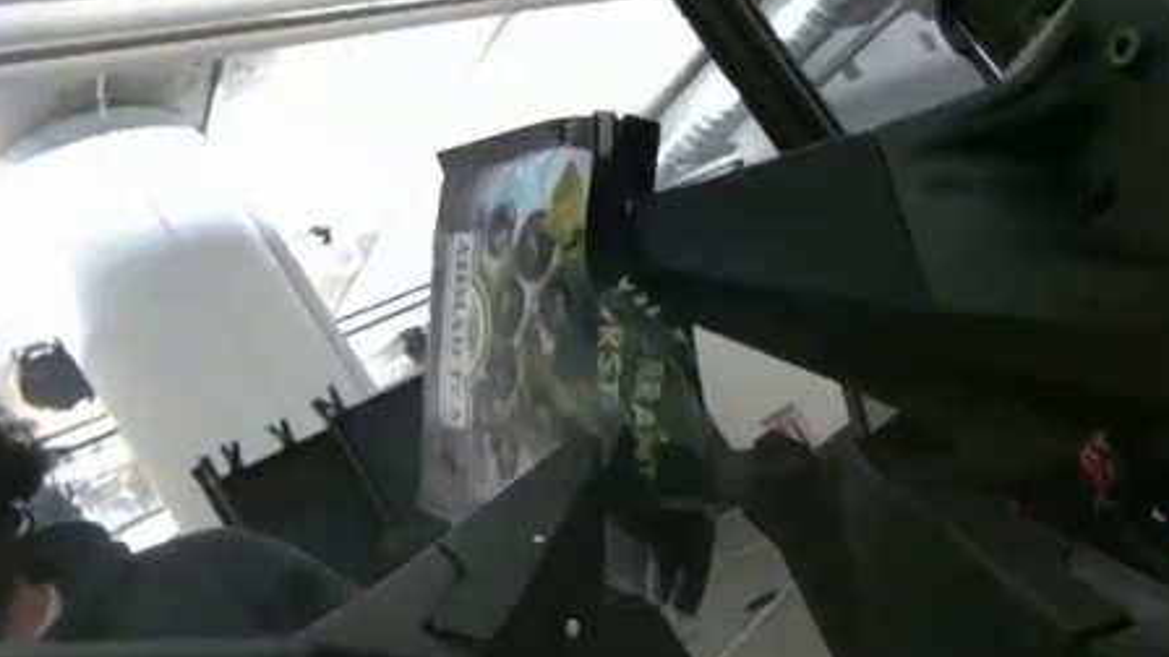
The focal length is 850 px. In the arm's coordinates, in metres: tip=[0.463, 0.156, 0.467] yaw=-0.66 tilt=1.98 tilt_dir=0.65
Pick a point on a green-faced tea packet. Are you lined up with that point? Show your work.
Green-faced tea packet: at (523, 324)
Where the gripper would land if lowered vertically: (734, 473)
Error right in the image ≈ -0.014 m
Error up in the image ≈ 0.008 m
Image right, in the arm's axes = (cos(yaw), sin(yaw)) = (cos(-0.66), sin(-0.66)) = (0.790, -0.613)
Image up, in the arm's axes = (-sin(yaw), cos(yaw)) = (0.613, 0.790)
Move = error right * image right + error up * image up = -0.014 * (0.790, -0.613) + 0.008 * (0.613, 0.790) = (-0.006, 0.015) m
Goal = tip + move = (0.463, 0.156) + (-0.006, 0.015) = (0.457, 0.171) m
Distance to move = sqrt((-0.006)^2 + 0.015^2) = 0.016 m
Lined up (within 0.02 m)? 0.016 < 0.02, so yes
